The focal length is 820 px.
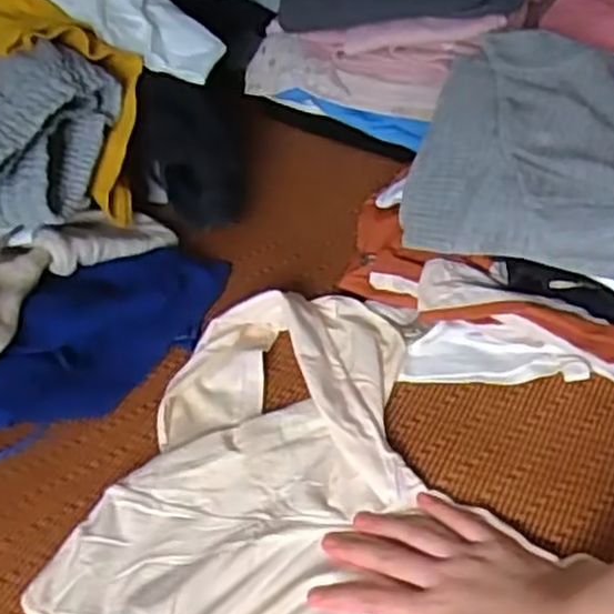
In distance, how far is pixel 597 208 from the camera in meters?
0.504

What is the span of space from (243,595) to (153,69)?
1.644 ft

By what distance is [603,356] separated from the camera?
60.0 centimetres

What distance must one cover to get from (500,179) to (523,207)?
3.7 centimetres

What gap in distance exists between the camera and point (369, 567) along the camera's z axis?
54.8cm

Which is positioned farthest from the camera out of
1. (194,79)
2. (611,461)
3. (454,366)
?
(194,79)

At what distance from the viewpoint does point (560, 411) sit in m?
0.610

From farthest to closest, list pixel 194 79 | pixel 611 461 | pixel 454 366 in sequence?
pixel 194 79, pixel 454 366, pixel 611 461

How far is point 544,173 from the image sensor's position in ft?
1.757

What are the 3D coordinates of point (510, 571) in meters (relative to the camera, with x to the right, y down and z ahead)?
(0.129, 0.167, 0.512)

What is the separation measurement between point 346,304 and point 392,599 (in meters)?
0.260

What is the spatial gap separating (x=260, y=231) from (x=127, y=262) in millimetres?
125

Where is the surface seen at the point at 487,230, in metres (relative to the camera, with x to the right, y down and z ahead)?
(0.123, -0.052, 0.539)

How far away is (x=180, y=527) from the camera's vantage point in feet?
1.953

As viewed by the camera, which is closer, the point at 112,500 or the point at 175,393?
the point at 112,500

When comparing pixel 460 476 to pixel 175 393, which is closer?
pixel 460 476

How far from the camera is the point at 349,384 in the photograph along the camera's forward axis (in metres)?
0.650

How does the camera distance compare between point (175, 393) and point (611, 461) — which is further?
point (175, 393)

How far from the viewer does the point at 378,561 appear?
21.58 inches

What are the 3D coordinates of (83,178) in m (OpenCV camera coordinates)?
(-0.194, -0.116, 0.760)

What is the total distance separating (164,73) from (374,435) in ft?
1.381

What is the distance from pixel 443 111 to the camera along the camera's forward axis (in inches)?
24.93

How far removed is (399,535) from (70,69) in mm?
485
